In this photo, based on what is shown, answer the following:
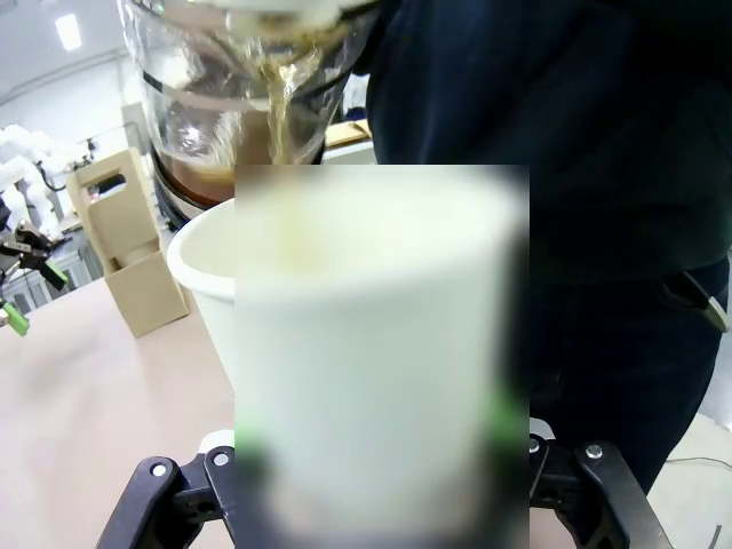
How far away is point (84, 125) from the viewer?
4.684 meters

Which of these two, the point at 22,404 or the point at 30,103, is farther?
the point at 30,103

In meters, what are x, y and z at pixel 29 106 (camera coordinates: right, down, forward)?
(-4.737, -2.480, 4.054)

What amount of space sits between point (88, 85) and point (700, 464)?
7.064 metres

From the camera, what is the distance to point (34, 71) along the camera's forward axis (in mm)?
3561

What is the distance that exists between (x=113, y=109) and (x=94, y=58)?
33.65 inches

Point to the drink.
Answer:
(277, 109)

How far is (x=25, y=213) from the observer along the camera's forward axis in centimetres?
156.5

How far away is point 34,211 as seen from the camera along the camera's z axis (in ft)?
6.599

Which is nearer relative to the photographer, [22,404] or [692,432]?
[22,404]

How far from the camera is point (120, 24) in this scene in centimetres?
351.2

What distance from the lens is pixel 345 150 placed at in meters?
1.621

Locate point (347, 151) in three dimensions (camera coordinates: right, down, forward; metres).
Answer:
(-0.077, -0.527, 1.611)

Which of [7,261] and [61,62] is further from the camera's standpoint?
[61,62]

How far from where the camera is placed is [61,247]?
1879 mm

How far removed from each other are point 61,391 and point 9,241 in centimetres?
18.8

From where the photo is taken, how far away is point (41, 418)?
34.5cm

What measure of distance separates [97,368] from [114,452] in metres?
0.171
